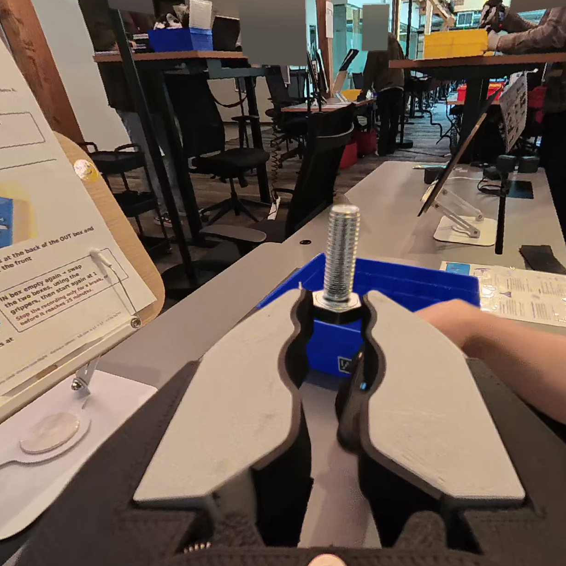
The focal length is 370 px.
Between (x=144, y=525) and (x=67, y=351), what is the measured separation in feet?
1.332

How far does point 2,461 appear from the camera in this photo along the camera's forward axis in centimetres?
47.3

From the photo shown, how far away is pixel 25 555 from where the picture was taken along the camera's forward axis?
0.059 metres

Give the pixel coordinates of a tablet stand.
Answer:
(461, 212)

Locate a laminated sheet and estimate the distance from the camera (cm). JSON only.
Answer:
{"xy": [528, 294], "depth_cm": 67.0}

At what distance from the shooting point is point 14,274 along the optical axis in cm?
40.6

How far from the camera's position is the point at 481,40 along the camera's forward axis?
5.571 ft

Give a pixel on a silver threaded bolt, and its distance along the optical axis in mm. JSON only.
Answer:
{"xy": [341, 256], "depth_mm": 118}

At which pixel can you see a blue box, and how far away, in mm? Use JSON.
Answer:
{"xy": [413, 285], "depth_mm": 611}

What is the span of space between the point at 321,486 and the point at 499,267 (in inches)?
25.78

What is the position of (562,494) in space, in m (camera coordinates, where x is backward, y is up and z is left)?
(-0.053, -0.037, -0.048)

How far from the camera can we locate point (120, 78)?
285.4cm

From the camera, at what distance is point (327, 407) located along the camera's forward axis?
0.485 meters

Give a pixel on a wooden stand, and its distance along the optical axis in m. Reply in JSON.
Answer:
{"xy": [144, 276], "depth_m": 0.508}

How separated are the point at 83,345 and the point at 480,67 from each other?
6.311 ft

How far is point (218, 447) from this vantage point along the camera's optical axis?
7.2cm

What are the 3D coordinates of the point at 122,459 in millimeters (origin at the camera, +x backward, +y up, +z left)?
(-72, -34, 29)

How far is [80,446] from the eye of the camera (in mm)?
482

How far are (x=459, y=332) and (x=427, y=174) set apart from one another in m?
1.347
